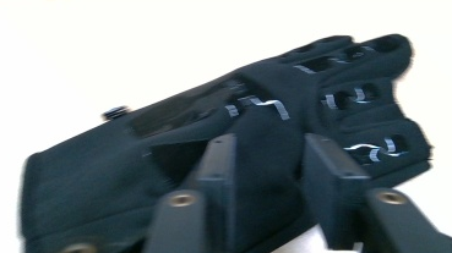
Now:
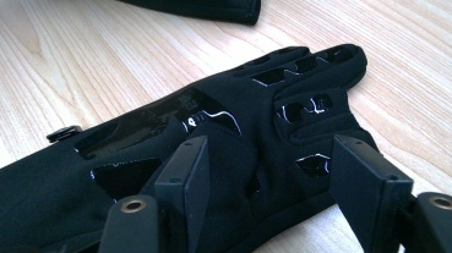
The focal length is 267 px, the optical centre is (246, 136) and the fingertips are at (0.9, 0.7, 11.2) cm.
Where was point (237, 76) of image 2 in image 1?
[283, 62]
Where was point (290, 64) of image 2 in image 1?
[336, 52]
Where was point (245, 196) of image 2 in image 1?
[293, 181]
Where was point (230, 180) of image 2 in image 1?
[278, 165]
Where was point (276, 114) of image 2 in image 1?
[321, 102]
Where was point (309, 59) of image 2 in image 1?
[354, 48]
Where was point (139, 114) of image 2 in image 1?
[187, 97]
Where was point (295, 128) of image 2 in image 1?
[342, 117]
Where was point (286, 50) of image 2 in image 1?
[329, 39]
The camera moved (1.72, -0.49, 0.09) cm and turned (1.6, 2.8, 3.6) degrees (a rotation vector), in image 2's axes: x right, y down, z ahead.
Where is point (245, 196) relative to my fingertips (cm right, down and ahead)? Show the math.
Same point in image 1: (293, 181)
Lens distortion: small
Corrected for the turn = (293, 181) rotated by (-1.6, -2.8, -3.6) degrees = (283, 186)
Parallax in x = 283 - 245 = 38 px
Pixels from centre = 283 - 246 = 37 px
Depth = (focal length * move right - pixels from centre * move ahead) / parallax = (267 * 1.72 - 37 * 0.09) / 38 = (459.24 - 3.33) / 38 = 455.91 / 38 = 12.0 cm
Right of the camera = (x - centre x) * depth / focal length = (245 - 246) * 12.0 / 267 = 0.0 cm
Down from the camera = (y - centre y) * depth / focal length = (196 - 136) * 12.0 / 267 = 2.7 cm
From the fingertips = (right, down, depth) - fingertips = (0.0, 2.7, 12.0) - (0.9, 0.7, 11.2) = (-0.9, 2.0, 0.8) cm
Would closing now pinch that exact spot? no
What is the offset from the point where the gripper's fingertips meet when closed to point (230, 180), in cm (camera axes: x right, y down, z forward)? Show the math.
Same point in image 1: (278, 165)
Lens distortion: small
Corrected for the turn = (278, 165) rotated by (-1.6, -2.8, -3.6) degrees = (267, 171)
Parallax in x = 267 - 230 = 37 px
Pixels from centre = 267 - 246 = 21 px
Depth = (focal length * move right - pixels from centre * move ahead) / parallax = (267 * 1.72 - 21 * 0.09) / 37 = (459.24 - 1.89) / 37 = 457.35 / 37 = 12.4 cm
Right of the camera = (x - centre x) * depth / focal length = (230 - 246) * 12.4 / 267 = -0.7 cm
Down from the camera = (y - centre y) * depth / focal length = (180 - 136) * 12.4 / 267 = 2.0 cm
From the fingertips = (right, down, depth) - fingertips = (-0.7, 2.0, 12.4) - (0.9, 0.7, 11.2) = (-1.6, 1.3, 1.2) cm
Would closing now pinch that exact spot? maybe
